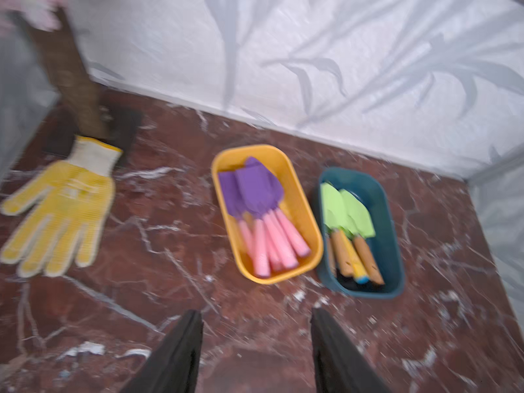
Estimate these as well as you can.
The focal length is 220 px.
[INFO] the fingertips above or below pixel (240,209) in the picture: below
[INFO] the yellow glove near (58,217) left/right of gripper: left
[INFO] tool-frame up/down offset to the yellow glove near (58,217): down: 4 inches
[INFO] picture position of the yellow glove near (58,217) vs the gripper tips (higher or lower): higher
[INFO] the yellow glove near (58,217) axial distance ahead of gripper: 10 inches
